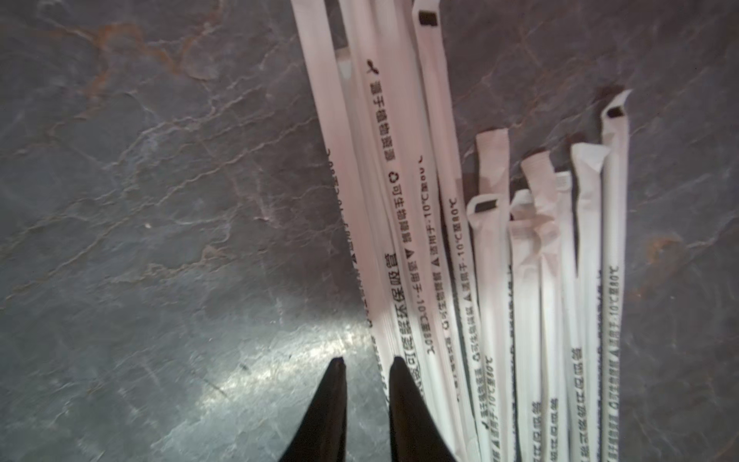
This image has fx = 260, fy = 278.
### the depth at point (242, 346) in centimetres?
Roughly 11.8 cm.

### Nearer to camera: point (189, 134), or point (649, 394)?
Point (189, 134).

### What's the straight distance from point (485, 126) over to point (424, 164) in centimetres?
Roughly 3.2 cm.

